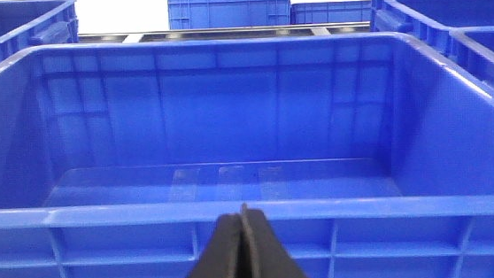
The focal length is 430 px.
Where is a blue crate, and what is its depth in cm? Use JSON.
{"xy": [262, 7], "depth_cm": 152.7}
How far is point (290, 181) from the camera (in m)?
0.515
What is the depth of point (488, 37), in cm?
47.0
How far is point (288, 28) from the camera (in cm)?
117.9
